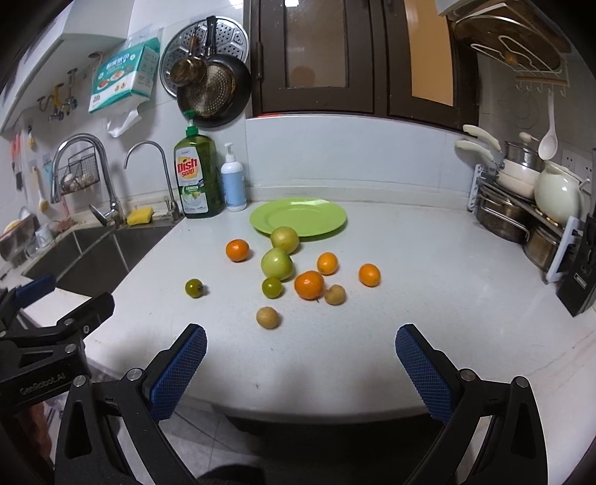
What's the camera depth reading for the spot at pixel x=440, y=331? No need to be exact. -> about 25 centimeters
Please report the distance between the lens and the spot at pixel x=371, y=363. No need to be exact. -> about 23 centimeters
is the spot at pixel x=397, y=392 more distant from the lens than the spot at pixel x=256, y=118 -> no
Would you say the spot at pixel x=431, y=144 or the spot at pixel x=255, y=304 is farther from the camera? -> the spot at pixel x=431, y=144
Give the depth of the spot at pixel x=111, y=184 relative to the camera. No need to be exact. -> about 56 centimeters
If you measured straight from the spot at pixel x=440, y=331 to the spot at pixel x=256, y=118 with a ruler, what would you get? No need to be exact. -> about 65 centimeters
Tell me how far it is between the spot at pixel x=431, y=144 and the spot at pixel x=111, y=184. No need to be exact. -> about 104 centimeters
